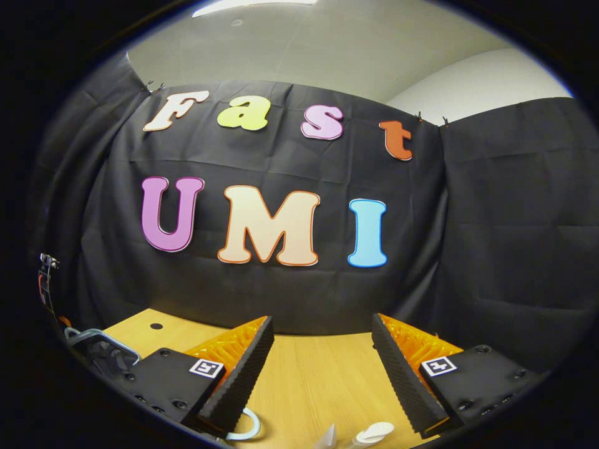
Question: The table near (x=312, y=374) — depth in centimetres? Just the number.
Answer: 43.5

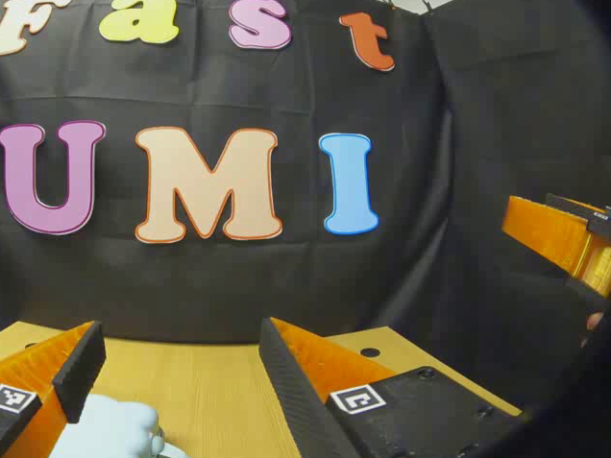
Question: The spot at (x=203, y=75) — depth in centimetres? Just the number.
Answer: 62.2

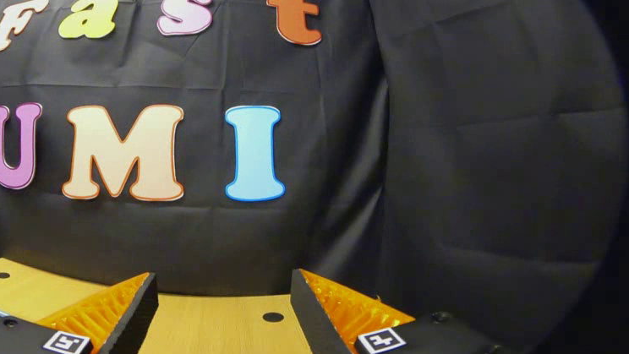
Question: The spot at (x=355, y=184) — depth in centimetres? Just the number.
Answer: 91.2

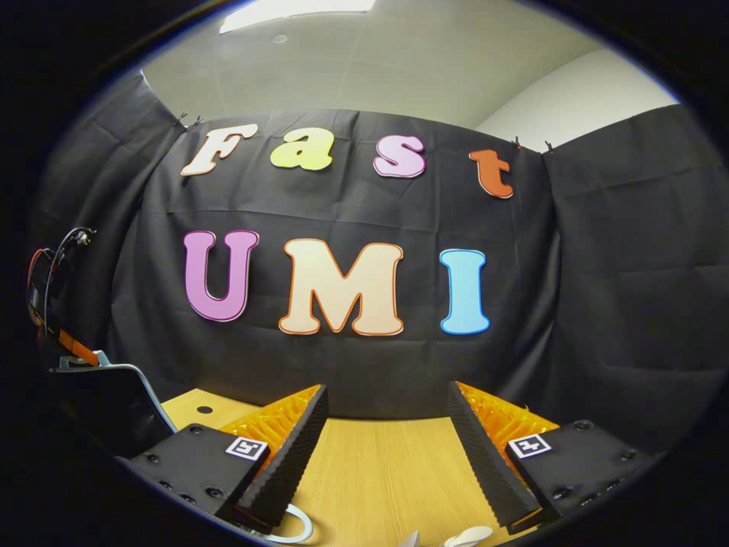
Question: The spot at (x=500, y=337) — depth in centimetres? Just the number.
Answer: 71.5

